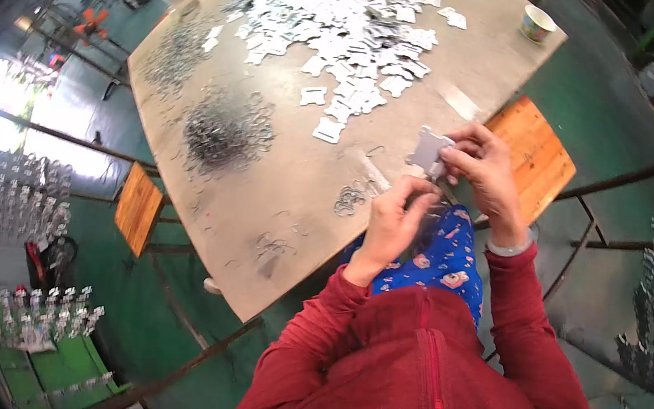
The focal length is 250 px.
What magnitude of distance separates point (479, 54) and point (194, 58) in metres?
0.79

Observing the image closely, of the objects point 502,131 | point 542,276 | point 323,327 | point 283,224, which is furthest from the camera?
point 542,276

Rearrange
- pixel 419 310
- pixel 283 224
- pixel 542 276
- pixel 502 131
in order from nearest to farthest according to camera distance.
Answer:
pixel 419 310 → pixel 283 224 → pixel 502 131 → pixel 542 276

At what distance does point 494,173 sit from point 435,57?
373 mm

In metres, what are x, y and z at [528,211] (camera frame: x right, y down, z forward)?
(0.528, 0.019, 0.509)

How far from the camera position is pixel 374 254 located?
0.30 meters

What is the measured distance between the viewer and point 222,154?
50.3 centimetres

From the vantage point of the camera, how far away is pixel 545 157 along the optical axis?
1.661 ft

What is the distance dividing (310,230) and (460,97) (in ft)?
1.33

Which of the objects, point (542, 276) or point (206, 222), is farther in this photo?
point (542, 276)

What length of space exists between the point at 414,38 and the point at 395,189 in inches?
16.25

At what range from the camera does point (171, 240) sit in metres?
1.44

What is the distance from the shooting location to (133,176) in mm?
806

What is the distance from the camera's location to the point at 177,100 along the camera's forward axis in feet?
1.94

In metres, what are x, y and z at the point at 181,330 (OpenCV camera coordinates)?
(-0.920, 0.791, 1.251)

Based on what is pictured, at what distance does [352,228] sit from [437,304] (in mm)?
207

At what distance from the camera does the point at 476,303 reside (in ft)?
1.46

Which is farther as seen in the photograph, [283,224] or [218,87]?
[218,87]

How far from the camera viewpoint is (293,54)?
524 mm

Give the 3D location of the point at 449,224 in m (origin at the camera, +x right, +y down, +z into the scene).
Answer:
(0.340, 0.057, 0.641)

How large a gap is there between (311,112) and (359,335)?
42.9 cm

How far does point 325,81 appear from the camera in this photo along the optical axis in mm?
496

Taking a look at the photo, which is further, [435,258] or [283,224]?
[435,258]
